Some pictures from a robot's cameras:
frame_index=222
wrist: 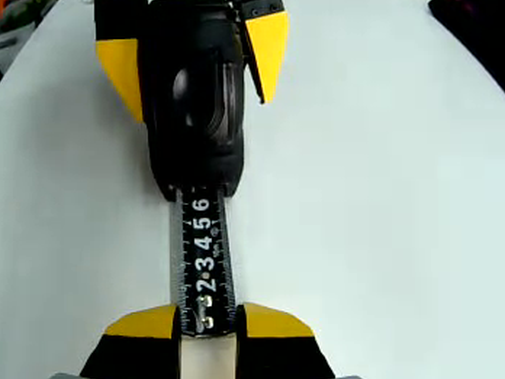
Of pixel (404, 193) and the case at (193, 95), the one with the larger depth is pixel (404, 193).
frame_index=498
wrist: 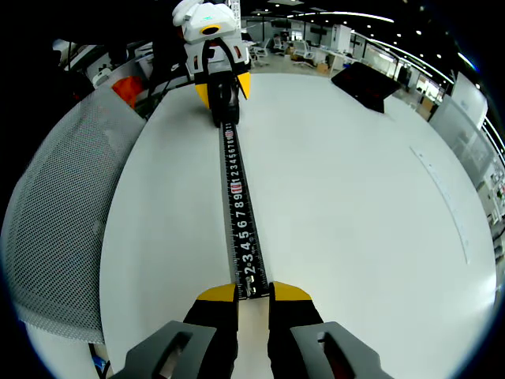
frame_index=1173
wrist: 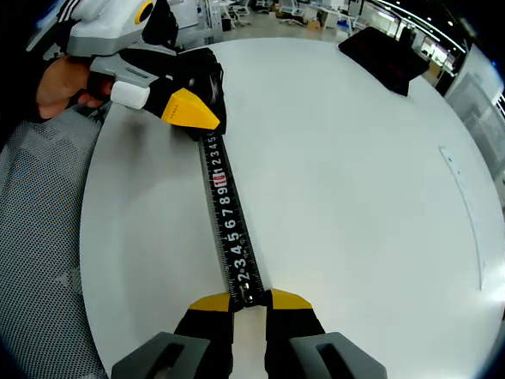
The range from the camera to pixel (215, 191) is 5 in.
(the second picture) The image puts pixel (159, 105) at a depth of 14 in.
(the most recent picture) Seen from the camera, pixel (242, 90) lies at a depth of 9 in.
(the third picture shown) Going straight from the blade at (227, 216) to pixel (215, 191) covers 1 in.
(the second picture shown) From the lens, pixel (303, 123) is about 10 in away.
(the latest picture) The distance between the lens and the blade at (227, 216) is 5 in.
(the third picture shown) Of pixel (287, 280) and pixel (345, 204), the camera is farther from pixel (345, 204).
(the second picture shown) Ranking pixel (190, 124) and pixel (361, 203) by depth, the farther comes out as pixel (190, 124).
